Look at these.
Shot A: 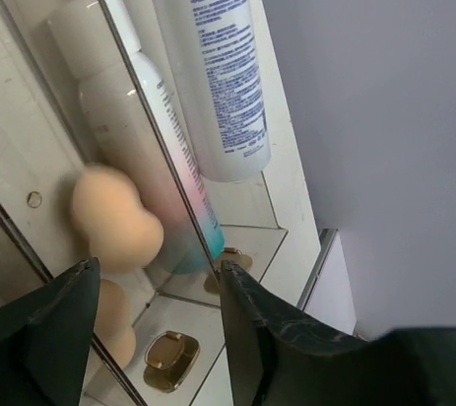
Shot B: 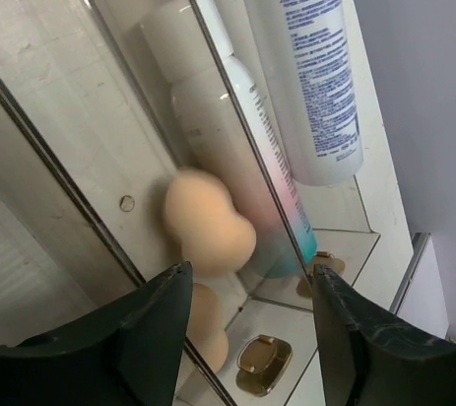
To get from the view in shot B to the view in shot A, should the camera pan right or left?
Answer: right
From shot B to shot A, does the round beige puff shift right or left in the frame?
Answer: left
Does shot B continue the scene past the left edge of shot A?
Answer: yes
